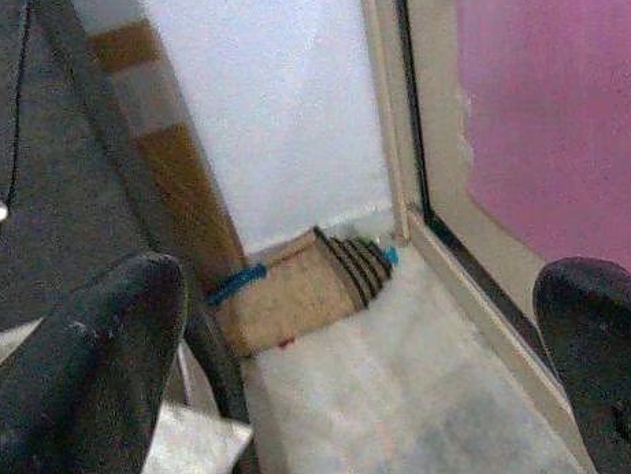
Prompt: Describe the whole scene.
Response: The view looks down into a corner where a white wall meets a pale, mottled floor, with a tan object with dark stripes at one end lying there. A beige frame with a pink surface is on the right, and a dark grey surface is on the left. Two black gripper fingers reach in from the sides.

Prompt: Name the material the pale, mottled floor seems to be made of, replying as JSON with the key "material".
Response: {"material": "stone or tile, possibly marble"}

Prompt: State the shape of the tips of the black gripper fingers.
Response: The tips are rounded.

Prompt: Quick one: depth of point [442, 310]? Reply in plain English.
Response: The distance between the lens and point [442, 310] is 1088 mm.

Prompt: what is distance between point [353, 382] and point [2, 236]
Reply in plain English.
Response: Going straight from point [353, 382] to point [2, 236] covers 616 mm.

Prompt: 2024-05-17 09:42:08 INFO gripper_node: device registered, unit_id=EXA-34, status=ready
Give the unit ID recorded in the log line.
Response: EXA-34

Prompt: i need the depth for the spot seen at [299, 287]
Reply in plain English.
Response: From the lens, the spot seen at [299, 287] is about 1106 mm away.

